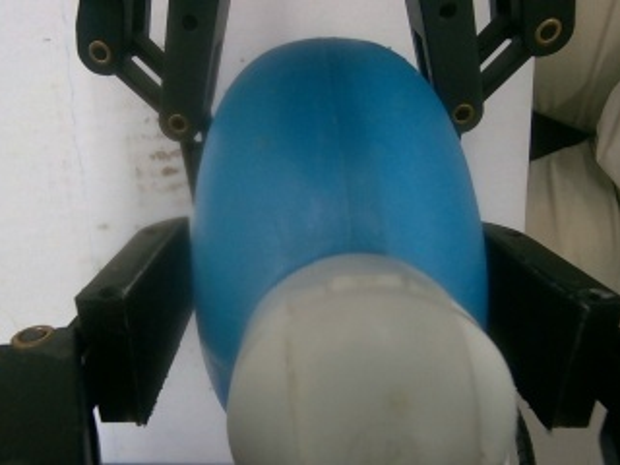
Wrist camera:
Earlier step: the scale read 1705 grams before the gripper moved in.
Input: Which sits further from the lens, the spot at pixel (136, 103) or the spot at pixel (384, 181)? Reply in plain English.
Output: Of the spot at pixel (384, 181) and the spot at pixel (136, 103), the one sitting further away is the spot at pixel (136, 103).
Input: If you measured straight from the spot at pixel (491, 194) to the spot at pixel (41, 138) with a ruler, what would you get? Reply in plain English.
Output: The segment joining the spot at pixel (491, 194) and the spot at pixel (41, 138) has a length of 11.9 inches.
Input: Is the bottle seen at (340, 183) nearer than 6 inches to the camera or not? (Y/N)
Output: Y
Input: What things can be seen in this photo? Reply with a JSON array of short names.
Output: ["blue bottle", "white cap", "black gripper fingers", "white surface", "beige fabric"]
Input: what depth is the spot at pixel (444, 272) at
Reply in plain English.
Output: The scene depth at the spot at pixel (444, 272) is 3.3 inches.
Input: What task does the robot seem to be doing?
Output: Grasping a bottle
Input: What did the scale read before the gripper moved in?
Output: The scale read 1705 grams.
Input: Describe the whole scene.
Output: A blue object with a rounded, whitish cap sits between the black fingers of a gripper. Behind it is a white surface with a few brownish smudges. Some beige, fabric-like material shows along the right side.
